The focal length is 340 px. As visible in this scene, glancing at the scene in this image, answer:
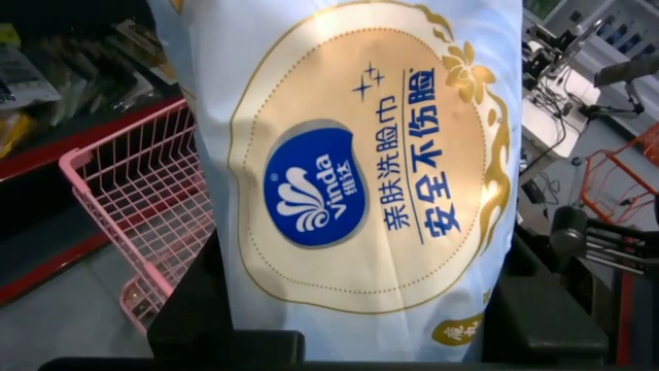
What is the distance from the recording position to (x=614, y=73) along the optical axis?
1.230 m

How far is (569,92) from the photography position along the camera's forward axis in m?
1.408

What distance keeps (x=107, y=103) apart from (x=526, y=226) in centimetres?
182.5

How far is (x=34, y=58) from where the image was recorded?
0.789 metres

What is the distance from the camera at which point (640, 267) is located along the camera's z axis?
1.315 m

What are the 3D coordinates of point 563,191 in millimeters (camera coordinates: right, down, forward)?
(1730, 28, 2422)

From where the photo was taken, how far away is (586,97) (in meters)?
1.449

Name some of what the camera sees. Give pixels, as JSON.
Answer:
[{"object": "cart", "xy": [134, 196]}]

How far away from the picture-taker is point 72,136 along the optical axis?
0.791 m

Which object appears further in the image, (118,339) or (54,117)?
(118,339)

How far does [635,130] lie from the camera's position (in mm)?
3337

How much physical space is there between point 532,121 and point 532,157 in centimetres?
12.7

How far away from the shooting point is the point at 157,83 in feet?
3.072

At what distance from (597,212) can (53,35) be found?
122.85 inches

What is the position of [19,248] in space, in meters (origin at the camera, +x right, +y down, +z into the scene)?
(-0.891, 0.178, 0.977)

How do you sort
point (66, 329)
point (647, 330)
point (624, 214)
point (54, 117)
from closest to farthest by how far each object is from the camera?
point (54, 117), point (66, 329), point (647, 330), point (624, 214)

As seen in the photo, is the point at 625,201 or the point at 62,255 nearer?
the point at 62,255

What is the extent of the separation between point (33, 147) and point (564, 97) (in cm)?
174.3
